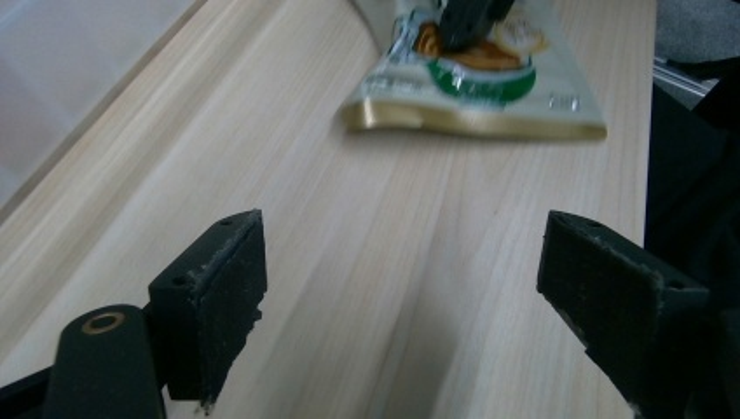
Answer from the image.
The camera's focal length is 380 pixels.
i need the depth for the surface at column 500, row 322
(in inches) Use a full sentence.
The z-distance from the camera to the surface at column 500, row 322 is 5.3 inches.
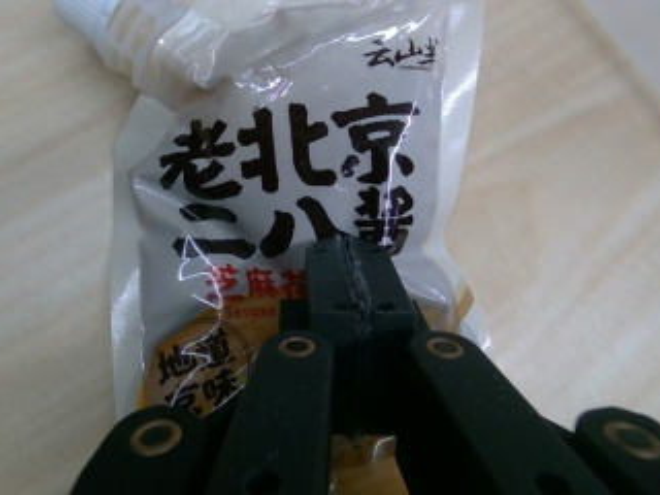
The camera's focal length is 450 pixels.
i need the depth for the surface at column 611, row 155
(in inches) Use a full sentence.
The z-distance from the camera to the surface at column 611, row 155 is 5.4 inches.
